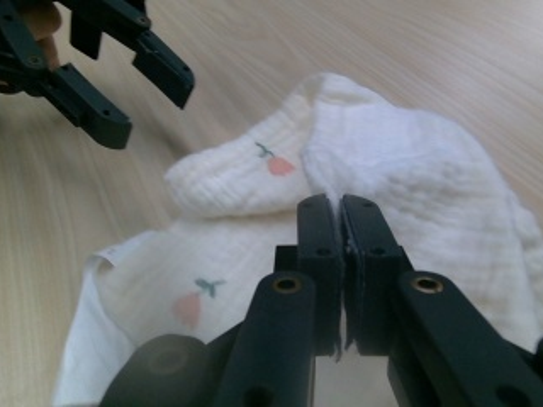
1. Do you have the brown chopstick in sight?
no
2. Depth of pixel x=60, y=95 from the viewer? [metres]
0.172 m
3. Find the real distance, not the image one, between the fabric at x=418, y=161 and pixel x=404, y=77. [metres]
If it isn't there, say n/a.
0.133 m
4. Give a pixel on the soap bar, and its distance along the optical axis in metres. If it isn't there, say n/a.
n/a
